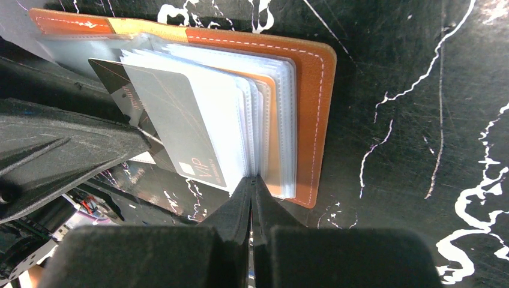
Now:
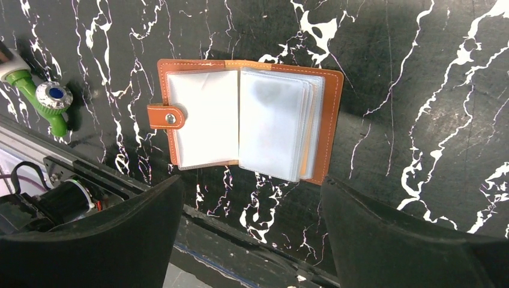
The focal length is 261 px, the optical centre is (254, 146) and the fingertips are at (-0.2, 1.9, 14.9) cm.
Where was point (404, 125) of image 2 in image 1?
[470, 121]
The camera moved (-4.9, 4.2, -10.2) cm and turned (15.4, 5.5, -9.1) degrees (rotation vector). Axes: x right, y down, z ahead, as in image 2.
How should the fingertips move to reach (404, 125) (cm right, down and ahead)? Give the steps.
Same point in image 1: (470, 121)
Lens distortion: small
Corrected for the turn = (470, 121) rotated by (-15.4, -5.5, 9.1) degrees = (432, 222)
Parallax in y = 222 − 125 = 97 px
Pixels from centre = 222 − 146 = 76 px
Depth = (focal length × move down − pixels from centre × move ahead) / parallax = (261 × 4.2 − 76 × (-10.2)) / 97 = (1096.2 − (-775.2)) / 97 = 1871.4 / 97 = 19.3 cm
Right of the camera ≈ 11.2 cm
Down from the camera ≈ -1.6 cm
From the fingertips = (right, down, depth) − fingertips = (11.2, -1.6, 19.3) − (-0.2, 1.9, 14.9) = (11.4, -3.5, 4.4) cm
Between the fingers? no
